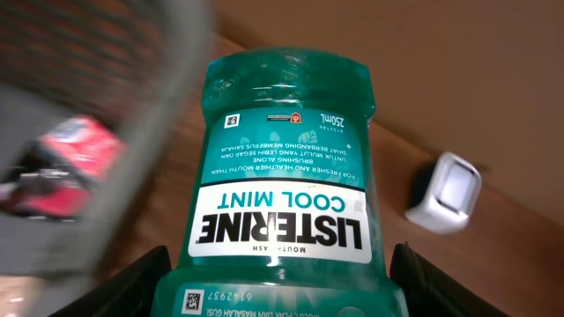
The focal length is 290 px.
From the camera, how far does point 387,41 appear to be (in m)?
0.419

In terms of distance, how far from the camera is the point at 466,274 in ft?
1.766

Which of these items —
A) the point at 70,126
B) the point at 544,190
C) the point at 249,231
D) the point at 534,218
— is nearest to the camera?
the point at 249,231

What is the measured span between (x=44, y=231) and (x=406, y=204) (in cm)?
54.0

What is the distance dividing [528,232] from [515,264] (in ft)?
0.316

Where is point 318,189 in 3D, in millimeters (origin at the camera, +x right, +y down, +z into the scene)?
(9, 8, 76)

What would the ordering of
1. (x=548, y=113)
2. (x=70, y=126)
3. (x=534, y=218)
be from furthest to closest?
(x=534, y=218) → (x=548, y=113) → (x=70, y=126)

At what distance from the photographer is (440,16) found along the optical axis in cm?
36.2

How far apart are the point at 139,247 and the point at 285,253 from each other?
13.94 inches

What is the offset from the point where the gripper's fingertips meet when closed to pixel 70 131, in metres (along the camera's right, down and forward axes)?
(-0.233, -0.064, 0.217)

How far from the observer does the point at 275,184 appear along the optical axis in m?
0.076

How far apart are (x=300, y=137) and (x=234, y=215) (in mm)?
28

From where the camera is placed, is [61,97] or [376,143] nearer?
[61,97]

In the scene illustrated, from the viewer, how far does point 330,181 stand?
0.257 feet

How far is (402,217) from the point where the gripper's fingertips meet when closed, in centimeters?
48.7

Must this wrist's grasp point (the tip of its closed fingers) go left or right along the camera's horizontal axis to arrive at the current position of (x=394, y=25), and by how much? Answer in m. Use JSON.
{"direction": "right", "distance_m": 0.154}

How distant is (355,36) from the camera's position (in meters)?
0.428

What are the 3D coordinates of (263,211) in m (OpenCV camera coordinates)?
(-0.005, 0.013, 0.073)

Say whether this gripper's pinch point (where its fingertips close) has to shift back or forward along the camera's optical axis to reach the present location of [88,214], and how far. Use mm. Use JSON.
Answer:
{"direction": "forward", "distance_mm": 222}

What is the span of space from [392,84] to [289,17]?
20.5 centimetres

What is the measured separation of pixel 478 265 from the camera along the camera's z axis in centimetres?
55.6

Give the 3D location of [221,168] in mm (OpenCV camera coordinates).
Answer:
(-18, 3, 82)

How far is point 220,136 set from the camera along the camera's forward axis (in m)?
0.088

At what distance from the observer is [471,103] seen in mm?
464

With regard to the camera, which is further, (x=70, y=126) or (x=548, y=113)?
(x=548, y=113)

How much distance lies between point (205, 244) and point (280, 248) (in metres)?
0.020

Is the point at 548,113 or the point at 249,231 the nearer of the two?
the point at 249,231
